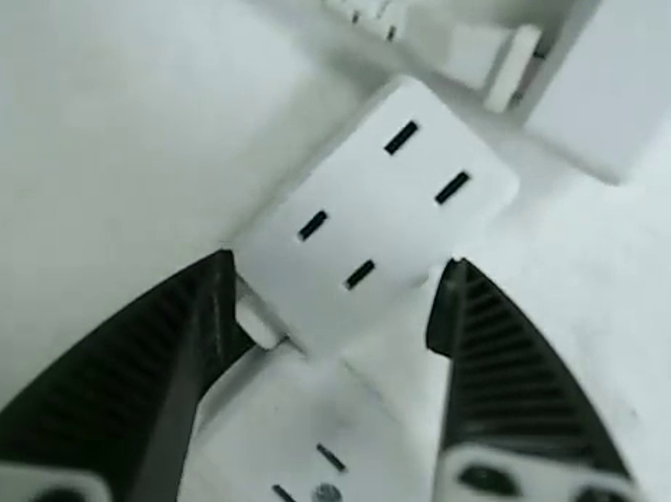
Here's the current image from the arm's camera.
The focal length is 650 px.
- How broad is the plug at (387, 204)? I need it in cm.
- 3.1cm
- How long is the plug at (387, 204) from one end to the other? I need it in cm.
- 5.9cm
